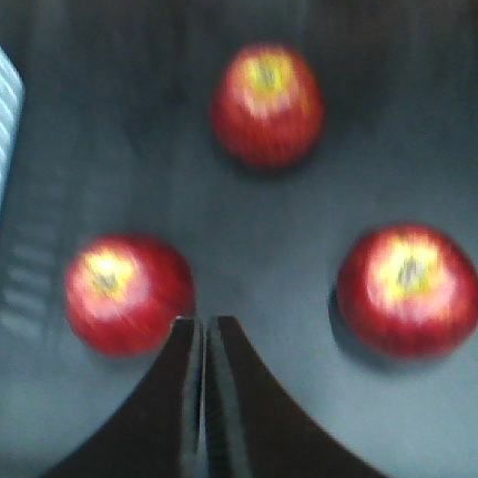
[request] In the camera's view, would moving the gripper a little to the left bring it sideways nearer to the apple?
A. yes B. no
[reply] B.
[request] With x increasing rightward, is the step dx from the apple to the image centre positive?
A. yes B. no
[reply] B.
